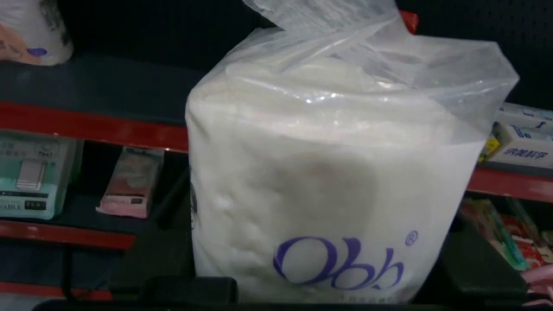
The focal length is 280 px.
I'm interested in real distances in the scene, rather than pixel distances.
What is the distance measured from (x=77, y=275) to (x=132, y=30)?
0.697 metres

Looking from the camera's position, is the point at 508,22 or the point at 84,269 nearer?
the point at 508,22

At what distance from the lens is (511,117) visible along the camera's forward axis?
1.421 feet

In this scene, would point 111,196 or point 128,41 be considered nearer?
point 128,41

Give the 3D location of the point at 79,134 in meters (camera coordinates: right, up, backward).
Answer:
(-0.278, 0.033, -0.396)

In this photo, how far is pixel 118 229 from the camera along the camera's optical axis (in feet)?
2.319

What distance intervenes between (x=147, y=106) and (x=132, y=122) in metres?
0.033

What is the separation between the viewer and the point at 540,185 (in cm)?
43.7

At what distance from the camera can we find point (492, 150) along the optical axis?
41.1 centimetres

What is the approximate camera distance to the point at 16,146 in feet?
2.197

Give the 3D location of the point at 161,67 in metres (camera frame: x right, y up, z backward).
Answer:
(-0.193, 0.152, -0.474)

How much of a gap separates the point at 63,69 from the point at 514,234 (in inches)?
45.48

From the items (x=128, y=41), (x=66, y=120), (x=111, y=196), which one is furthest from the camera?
(x=111, y=196)

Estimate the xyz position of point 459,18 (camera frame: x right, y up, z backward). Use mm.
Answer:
(369, 278, -552)

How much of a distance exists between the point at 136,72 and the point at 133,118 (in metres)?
0.112

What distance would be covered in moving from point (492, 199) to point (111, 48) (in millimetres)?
1106

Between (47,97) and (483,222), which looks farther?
(483,222)

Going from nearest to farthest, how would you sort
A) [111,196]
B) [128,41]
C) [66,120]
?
[66,120]
[128,41]
[111,196]

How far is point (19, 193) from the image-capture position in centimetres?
65.7

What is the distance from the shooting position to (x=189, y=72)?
0.476 m

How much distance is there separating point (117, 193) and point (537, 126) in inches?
34.58

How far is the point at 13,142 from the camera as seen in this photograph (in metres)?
0.671

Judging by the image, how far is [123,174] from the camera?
2.510 ft
